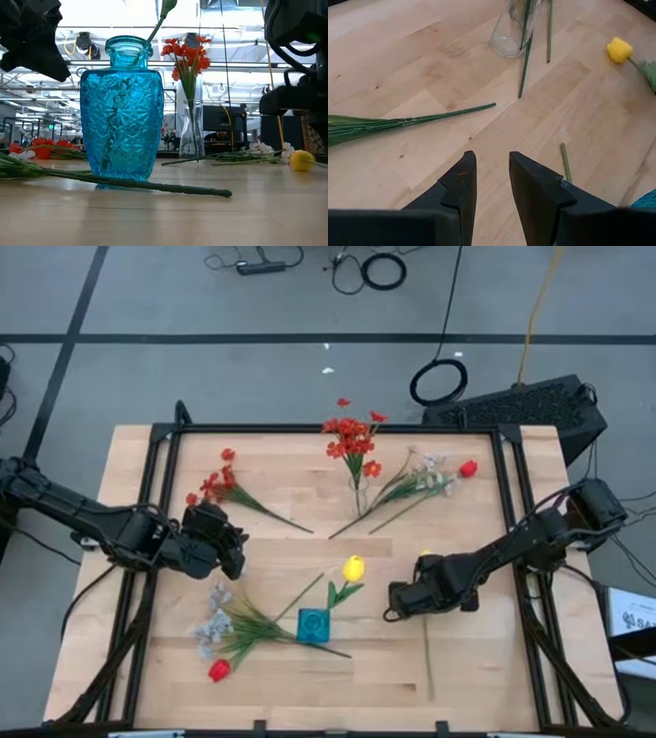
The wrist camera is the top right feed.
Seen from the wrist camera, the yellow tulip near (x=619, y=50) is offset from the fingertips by 25.9 centimetres to the right.
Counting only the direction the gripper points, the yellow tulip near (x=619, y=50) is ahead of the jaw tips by 32.3 centimetres.
